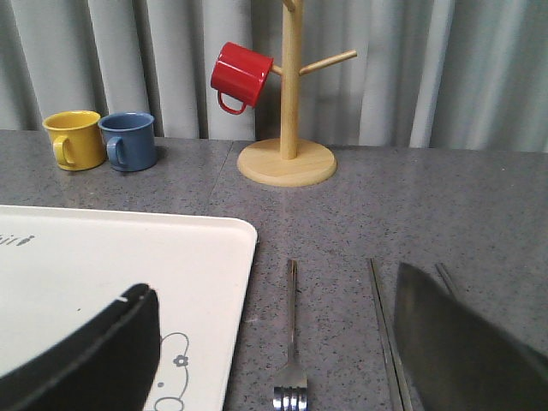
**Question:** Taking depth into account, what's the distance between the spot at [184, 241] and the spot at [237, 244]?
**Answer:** 5.9cm.

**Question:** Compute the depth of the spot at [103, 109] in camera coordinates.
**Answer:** 74.2cm.

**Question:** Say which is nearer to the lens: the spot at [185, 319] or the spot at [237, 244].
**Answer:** The spot at [185, 319].

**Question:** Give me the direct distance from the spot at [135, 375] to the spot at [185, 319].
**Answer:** 27.8cm.

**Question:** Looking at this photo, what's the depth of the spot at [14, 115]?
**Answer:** 74.0cm.

